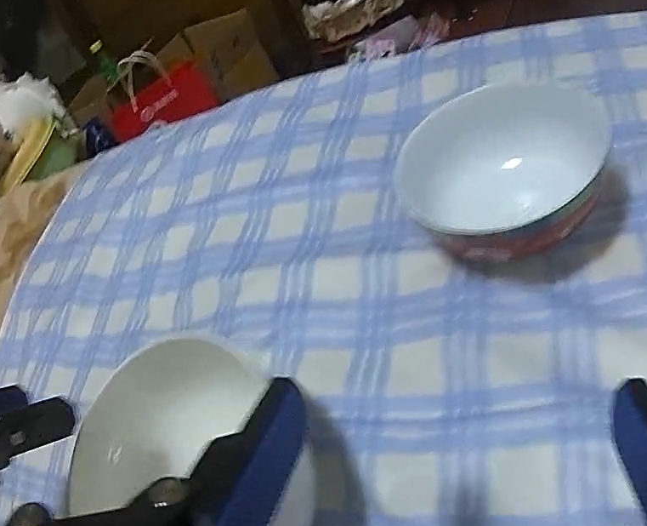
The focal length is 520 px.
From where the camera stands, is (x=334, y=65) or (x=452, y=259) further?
(x=334, y=65)

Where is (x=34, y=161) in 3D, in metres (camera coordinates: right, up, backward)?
(-0.580, 0.186, -0.905)

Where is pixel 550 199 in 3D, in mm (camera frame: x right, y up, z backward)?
(121, 34, -261)

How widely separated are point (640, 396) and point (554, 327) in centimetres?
13.8

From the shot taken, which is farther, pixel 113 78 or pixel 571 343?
pixel 113 78

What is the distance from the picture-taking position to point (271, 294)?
1.009 feet

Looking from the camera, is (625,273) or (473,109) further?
(473,109)

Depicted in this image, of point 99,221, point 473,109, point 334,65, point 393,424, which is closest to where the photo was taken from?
point 393,424

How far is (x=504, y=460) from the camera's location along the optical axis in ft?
0.63

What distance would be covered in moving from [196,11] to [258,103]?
44.51 inches

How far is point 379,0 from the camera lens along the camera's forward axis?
1.17m

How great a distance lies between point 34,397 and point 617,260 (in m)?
0.42

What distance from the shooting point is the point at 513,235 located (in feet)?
0.70

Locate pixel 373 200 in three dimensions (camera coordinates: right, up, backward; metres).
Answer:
(0.031, 0.039, -0.325)

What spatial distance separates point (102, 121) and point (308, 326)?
3.478 ft

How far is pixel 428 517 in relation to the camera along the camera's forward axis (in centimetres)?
19.7

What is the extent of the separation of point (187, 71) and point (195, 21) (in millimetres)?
457

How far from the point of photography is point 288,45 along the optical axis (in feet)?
4.61

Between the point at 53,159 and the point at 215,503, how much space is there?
1050 millimetres

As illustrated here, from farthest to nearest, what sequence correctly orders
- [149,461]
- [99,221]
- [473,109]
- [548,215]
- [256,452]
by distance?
[99,221], [473,109], [149,461], [548,215], [256,452]

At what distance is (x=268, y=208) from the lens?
36.6 cm

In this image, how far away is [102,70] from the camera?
1.24 m

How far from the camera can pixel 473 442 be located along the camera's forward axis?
7.99 inches
